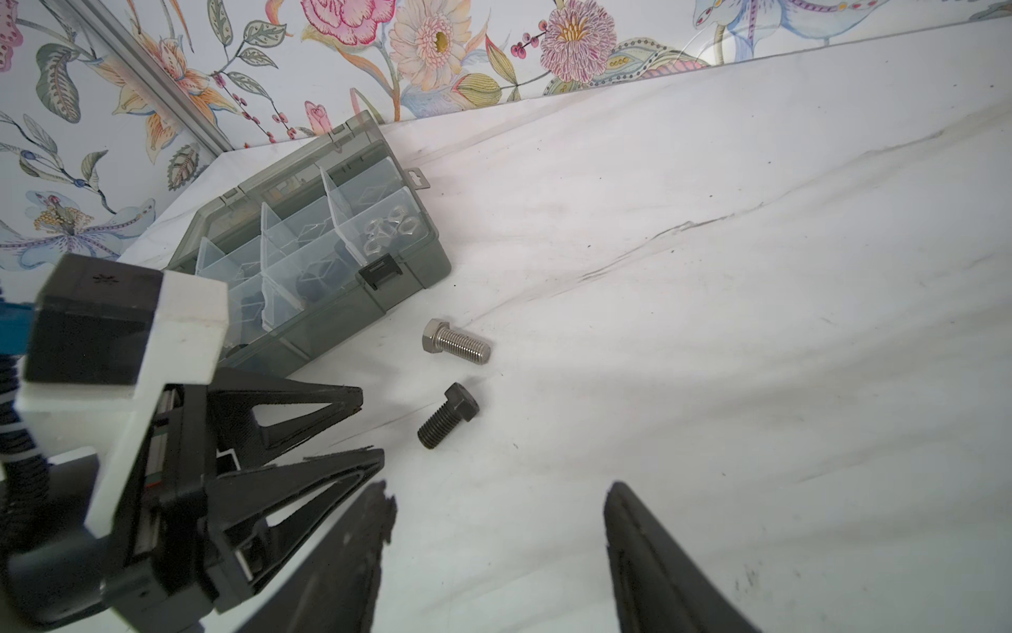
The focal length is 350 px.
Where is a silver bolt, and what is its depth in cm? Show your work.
Location: (440, 339)
Endpoints: (423, 333), (490, 349)
Span in the image = sqrt((490 - 423)**2 + (349 - 333)**2) = 69 px
Physical span ~ 5.1 cm
Distance = focal length * physical span / span in the image = 350 * 5.1 / 69 = 25.9 cm
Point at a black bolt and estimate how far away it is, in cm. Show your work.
Location: (458, 410)
Endpoints: (421, 442), (469, 394)
Span in the image = sqrt((469 - 421)**2 + (442 - 394)**2) = 68 px
Physical span ~ 4.3 cm
Distance = focal length * physical span / span in the image = 350 * 4.3 / 68 = 22.1 cm
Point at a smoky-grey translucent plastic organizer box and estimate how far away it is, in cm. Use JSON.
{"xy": [318, 240], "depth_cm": 30.8}
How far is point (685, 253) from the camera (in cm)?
26.0
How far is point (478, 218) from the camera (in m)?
0.353
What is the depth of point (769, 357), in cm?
20.5
